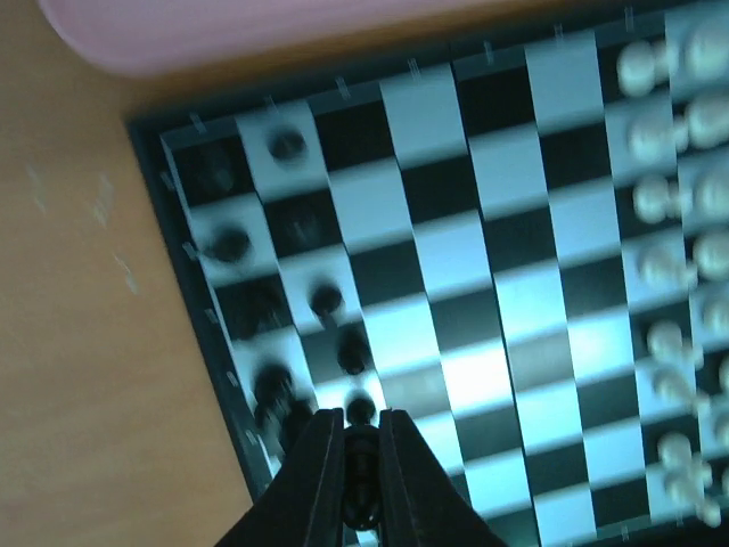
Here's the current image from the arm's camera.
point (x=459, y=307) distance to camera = 8.3 inches
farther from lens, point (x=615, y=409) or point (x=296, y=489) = point (x=615, y=409)
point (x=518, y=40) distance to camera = 7.5 inches
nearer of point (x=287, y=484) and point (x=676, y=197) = point (x=287, y=484)
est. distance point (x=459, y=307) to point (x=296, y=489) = 6.4 inches
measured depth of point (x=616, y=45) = 7.6 inches
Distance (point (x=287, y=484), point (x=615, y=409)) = 8.7 inches
